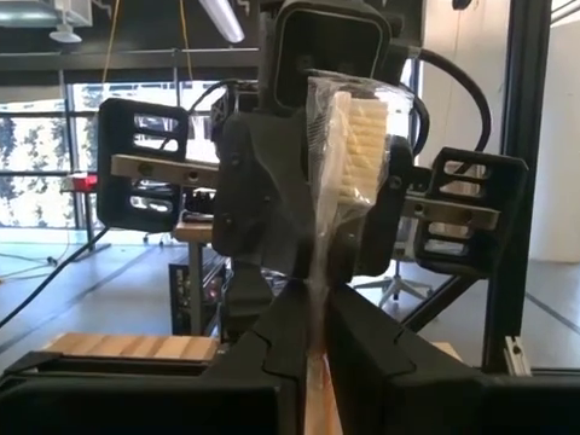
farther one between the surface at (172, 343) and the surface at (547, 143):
The surface at (547, 143).
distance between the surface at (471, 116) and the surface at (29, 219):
4.99 meters.
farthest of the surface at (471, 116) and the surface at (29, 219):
The surface at (29, 219).
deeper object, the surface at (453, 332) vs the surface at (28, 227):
The surface at (28, 227).
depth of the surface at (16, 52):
4.25 meters.
